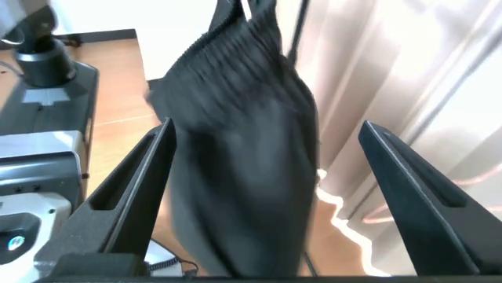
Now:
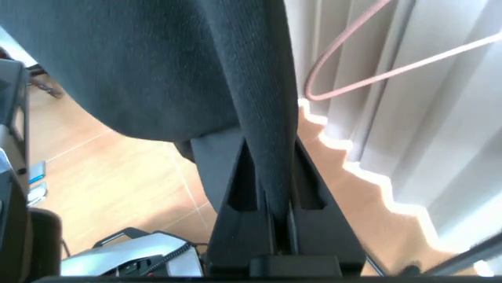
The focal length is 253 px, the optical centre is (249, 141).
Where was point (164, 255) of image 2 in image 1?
[151, 263]
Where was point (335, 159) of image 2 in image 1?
[325, 211]
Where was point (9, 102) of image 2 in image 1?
[86, 109]
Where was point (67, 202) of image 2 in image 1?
hidden
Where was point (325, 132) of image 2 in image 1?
[320, 185]
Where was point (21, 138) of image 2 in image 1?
[88, 144]
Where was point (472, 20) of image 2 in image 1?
[477, 143]
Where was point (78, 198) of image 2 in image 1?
hidden
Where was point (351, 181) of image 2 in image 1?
[336, 236]
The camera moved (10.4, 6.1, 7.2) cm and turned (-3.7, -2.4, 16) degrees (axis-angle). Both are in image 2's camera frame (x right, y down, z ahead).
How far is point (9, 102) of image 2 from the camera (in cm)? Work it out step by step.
Same point in image 1: (86, 109)
Lens distortion: too large to triangulate
Depth ≈ 42.6 cm
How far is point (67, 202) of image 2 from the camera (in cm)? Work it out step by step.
Same point in image 1: hidden, so can't triangulate
Depth ≈ 122.2 cm
